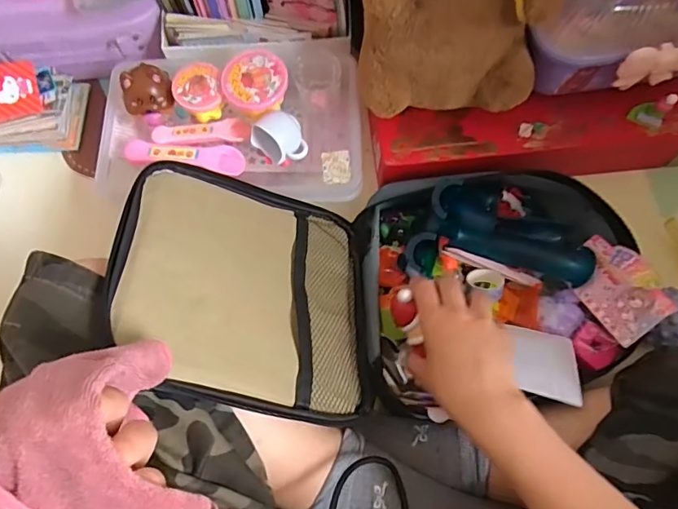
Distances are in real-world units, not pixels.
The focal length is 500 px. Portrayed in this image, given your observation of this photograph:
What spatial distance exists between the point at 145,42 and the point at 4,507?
0.54 metres

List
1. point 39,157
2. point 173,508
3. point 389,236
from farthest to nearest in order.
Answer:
point 39,157, point 389,236, point 173,508

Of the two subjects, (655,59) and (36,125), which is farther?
(36,125)

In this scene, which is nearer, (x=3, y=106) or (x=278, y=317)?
(x=278, y=317)

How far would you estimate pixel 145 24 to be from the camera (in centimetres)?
57.3

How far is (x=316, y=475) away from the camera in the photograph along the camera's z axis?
1.294 ft

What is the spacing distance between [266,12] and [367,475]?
479 millimetres

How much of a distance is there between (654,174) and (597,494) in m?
0.44

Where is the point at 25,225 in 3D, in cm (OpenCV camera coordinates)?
(-37.7, -3.5, 58.4)

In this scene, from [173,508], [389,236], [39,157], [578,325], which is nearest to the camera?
[173,508]

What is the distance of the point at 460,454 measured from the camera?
432 mm

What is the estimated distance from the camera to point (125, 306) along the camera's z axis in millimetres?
350

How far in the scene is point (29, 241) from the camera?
582 mm

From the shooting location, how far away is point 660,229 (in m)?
0.56

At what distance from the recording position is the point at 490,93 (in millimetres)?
477

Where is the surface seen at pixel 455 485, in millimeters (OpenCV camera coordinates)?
(97, 194, 426)

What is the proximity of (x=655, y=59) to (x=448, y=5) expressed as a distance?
198 millimetres

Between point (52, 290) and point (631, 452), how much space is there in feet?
1.43

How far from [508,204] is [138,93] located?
0.41 meters

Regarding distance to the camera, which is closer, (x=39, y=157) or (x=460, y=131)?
(x=460, y=131)

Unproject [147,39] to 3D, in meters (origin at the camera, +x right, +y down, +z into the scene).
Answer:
(-0.229, -0.256, 0.587)

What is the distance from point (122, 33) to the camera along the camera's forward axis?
22.38 inches

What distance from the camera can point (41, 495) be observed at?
18.9 centimetres
